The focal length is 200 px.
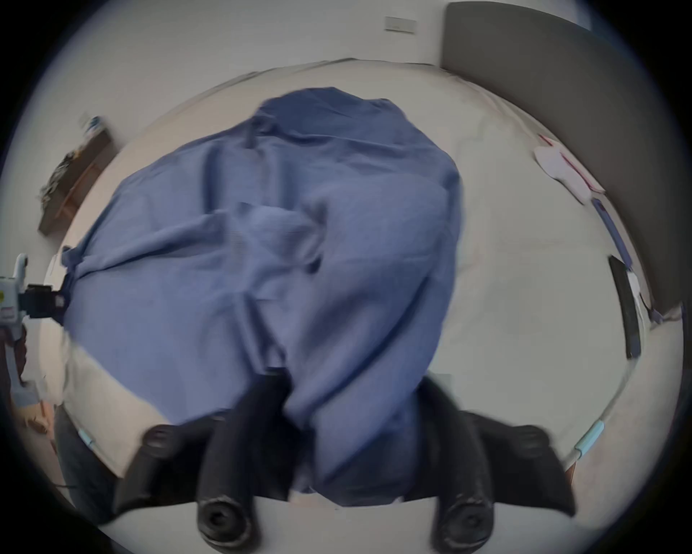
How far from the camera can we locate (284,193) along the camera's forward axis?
0.550 ft

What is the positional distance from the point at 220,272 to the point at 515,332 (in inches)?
10.62

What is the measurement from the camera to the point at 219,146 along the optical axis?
0.958 ft

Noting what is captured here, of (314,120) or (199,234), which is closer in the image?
(199,234)

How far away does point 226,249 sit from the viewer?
0.200m

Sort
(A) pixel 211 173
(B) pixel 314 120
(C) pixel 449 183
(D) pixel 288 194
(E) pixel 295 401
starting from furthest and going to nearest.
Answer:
(A) pixel 211 173 > (B) pixel 314 120 > (C) pixel 449 183 > (D) pixel 288 194 > (E) pixel 295 401

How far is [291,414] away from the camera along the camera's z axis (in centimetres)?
9.7

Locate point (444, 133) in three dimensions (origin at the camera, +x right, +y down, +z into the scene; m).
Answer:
(0.137, -0.199, 0.217)

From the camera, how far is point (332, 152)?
211mm

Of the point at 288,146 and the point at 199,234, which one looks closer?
the point at 199,234

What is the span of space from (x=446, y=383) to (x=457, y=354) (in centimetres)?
1.9

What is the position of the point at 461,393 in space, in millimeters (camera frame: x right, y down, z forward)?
(68, 68, 95)

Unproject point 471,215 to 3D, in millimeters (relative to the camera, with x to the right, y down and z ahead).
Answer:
(108, -53, 150)

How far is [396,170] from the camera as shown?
20.8 cm

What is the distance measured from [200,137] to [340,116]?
259 millimetres

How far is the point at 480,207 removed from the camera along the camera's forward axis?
154 mm

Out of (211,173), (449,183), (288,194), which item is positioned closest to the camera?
(288,194)

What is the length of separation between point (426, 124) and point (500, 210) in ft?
0.576

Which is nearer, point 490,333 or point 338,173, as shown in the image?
point 490,333

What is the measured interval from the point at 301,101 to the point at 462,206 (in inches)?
9.09

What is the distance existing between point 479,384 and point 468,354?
0.071ft

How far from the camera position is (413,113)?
0.248 m

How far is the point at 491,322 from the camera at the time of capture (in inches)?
4.40
